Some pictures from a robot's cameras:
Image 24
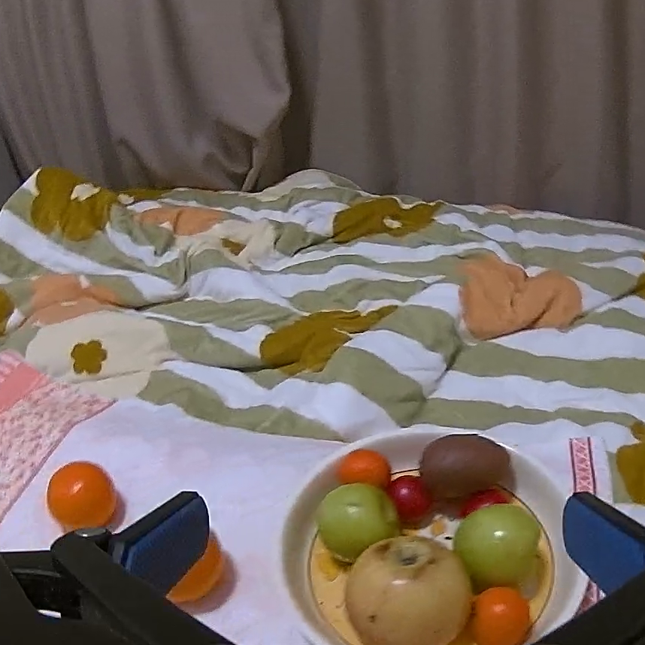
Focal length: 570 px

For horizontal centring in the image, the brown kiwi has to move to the left.
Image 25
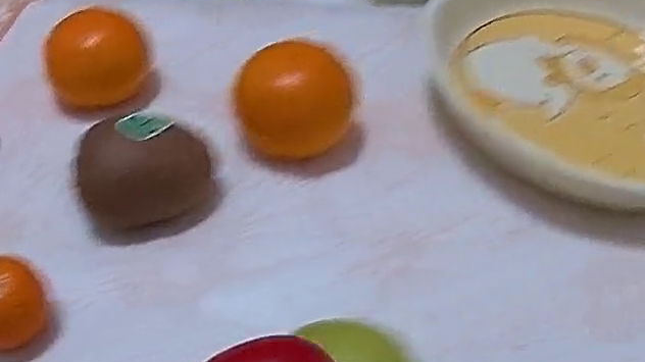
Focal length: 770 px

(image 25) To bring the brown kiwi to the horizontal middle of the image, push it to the right.
